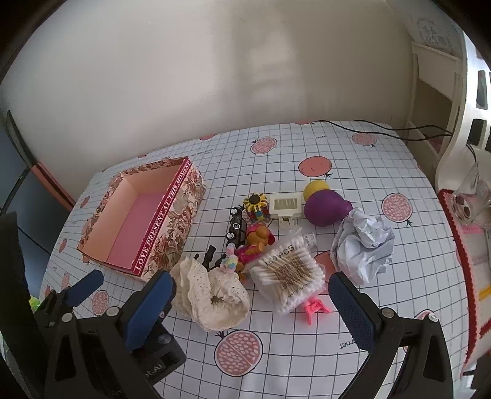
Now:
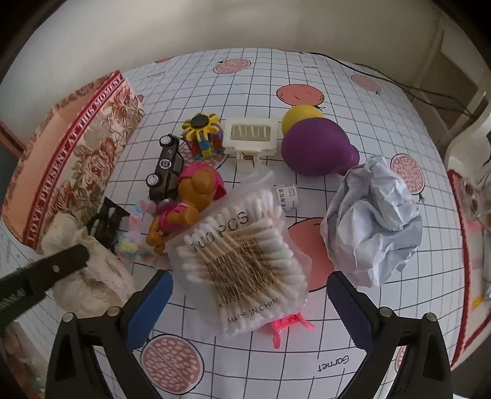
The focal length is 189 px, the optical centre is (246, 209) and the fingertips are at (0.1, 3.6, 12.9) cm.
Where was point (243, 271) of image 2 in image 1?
[293, 272]
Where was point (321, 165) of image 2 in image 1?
[329, 218]
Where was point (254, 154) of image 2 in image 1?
[289, 217]
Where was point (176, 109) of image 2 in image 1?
[231, 186]
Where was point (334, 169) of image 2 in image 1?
[336, 219]
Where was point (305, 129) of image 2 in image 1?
[318, 198]
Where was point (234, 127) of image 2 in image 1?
[275, 201]
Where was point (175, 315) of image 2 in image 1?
[245, 316]
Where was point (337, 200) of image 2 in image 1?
[337, 237]
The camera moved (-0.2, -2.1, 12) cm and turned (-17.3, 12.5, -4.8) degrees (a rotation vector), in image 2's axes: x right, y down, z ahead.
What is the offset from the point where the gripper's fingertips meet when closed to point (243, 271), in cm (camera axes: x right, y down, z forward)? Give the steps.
Match in image 1: (293, 272)
Lens distortion: too large to triangulate
Depth ≈ 11.3 cm
Right of the camera ≈ -0.1 cm
Down from the camera ≈ 3.9 cm
From the fingertips = (right, down, depth) - fingertips = (-0.1, 3.9, 11.3) - (0.1, 3.6, 12.9) = (-0.2, 0.3, -1.6) cm
Between the fingers? yes
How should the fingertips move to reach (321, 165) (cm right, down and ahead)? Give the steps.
Match in image 1: (329, 218)
Lens distortion: too large to triangulate
Depth ≈ 15.4 cm
Right of the camera ≈ 6.6 cm
Down from the camera ≈ -3.8 cm
From the fingertips = (right, down, depth) - fingertips = (6.6, -3.8, 15.4) - (0.1, 3.6, 12.9) = (6.5, -7.4, 2.5) cm
Between the fingers? no
